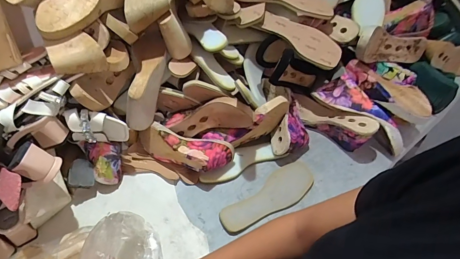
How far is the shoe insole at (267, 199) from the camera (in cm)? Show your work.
Endpoints: (223, 228), (310, 170)
Physical size: about 22.7 cm
Apparent size = sqrt((310 - 223)^2 + (228 - 170)^2) = 105 px
Focal length: about 300 px
Depth = focal length * physical size / apparent size = 300 * 22.7 / 105 = 64.9 cm
